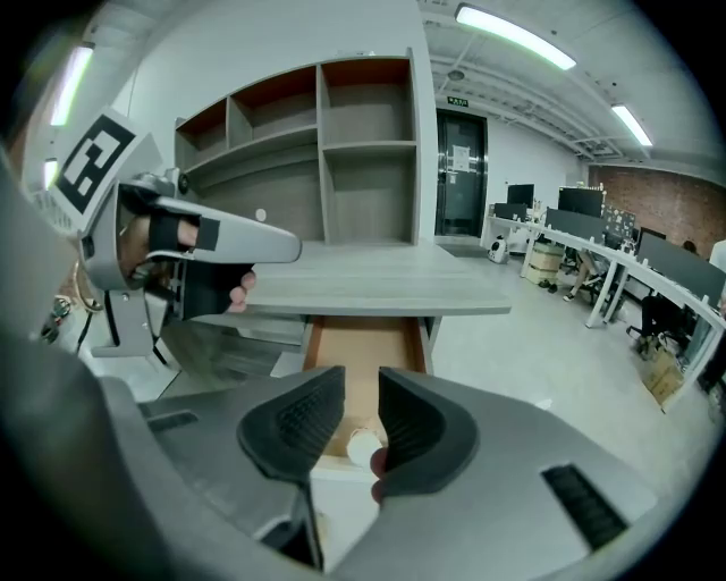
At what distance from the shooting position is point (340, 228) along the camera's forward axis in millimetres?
586

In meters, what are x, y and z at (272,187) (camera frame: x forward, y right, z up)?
(0.538, -0.321, 0.362)

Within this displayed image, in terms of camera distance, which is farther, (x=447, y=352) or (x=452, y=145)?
(x=452, y=145)

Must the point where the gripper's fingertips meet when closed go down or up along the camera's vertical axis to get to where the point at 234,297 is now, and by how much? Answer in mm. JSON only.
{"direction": "up", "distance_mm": 43}

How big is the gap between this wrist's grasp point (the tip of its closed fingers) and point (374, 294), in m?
0.122

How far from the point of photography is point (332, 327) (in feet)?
1.094

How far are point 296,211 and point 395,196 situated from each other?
35.4 centimetres

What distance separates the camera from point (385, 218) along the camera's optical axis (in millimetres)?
560

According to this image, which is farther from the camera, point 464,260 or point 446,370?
point 464,260

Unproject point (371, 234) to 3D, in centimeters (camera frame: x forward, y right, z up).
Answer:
(58.5, 4.0, 18.2)

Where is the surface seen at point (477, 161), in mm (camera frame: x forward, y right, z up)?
(2356, 2152, 2289)

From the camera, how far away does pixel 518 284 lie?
175.5cm

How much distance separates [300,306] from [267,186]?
58.7 centimetres

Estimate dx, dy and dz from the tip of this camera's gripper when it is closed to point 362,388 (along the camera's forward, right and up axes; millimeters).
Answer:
(145, 11, -113)

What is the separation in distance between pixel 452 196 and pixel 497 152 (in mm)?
1272

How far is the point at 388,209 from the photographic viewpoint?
1.790ft

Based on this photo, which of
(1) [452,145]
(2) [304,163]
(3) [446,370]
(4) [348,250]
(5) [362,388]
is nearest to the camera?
(5) [362,388]

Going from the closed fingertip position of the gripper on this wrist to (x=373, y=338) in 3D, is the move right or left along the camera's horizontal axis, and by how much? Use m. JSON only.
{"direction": "right", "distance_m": 0.033}

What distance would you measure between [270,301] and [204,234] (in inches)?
5.71

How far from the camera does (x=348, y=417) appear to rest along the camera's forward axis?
0.224m

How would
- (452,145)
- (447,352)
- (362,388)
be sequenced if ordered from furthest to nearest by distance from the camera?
(452,145), (447,352), (362,388)

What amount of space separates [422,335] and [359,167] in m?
0.538

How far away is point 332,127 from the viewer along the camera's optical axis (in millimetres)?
435

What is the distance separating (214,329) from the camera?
0.661 m

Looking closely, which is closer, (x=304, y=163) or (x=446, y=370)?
(x=304, y=163)

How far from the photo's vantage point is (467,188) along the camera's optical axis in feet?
8.653

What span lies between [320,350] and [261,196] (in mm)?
605
